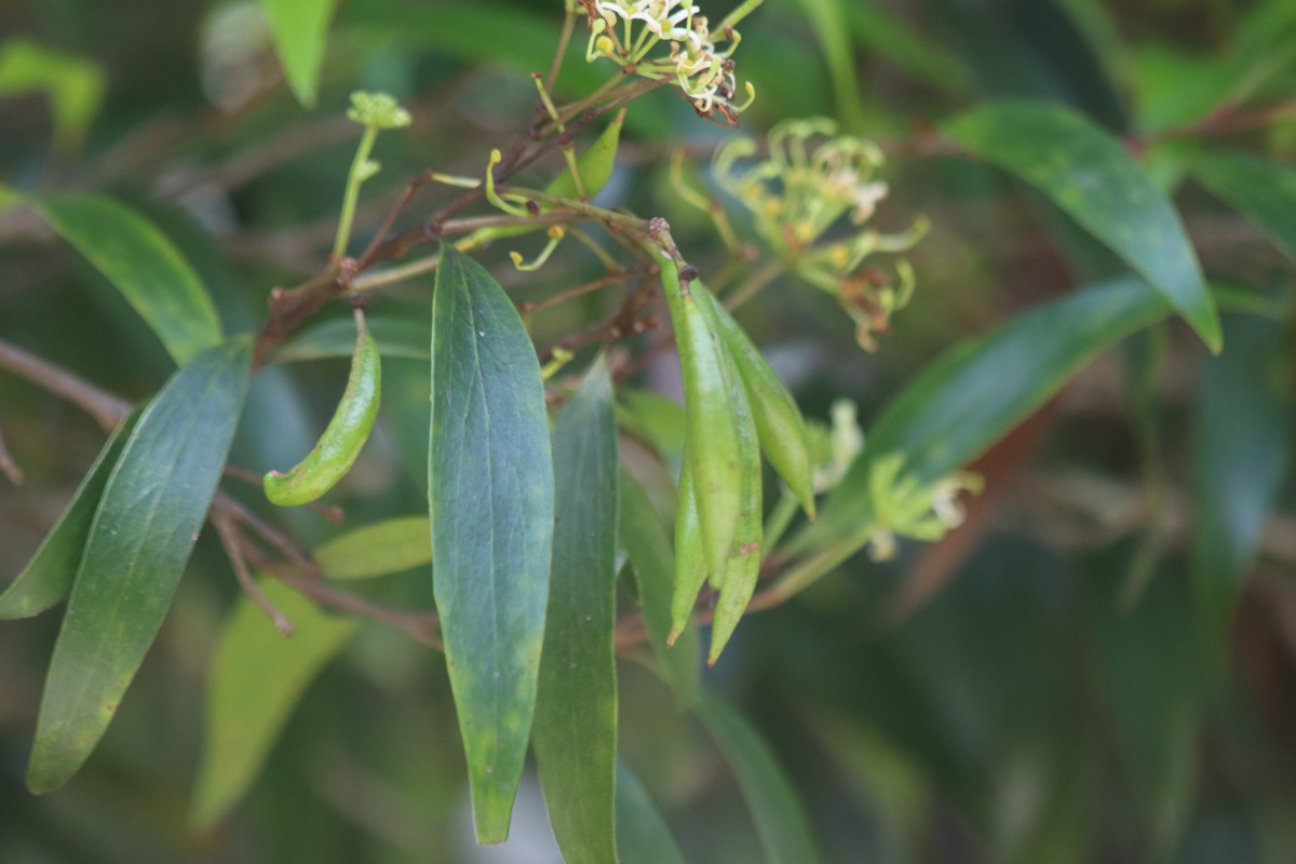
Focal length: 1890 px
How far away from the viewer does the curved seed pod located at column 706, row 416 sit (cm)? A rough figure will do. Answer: 26cm
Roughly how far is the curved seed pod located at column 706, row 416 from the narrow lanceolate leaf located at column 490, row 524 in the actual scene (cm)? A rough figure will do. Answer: 4cm
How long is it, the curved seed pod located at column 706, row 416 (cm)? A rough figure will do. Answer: 4cm
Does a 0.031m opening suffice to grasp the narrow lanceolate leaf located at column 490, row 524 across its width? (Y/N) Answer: Y
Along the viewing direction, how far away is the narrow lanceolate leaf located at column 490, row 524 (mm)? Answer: 276mm
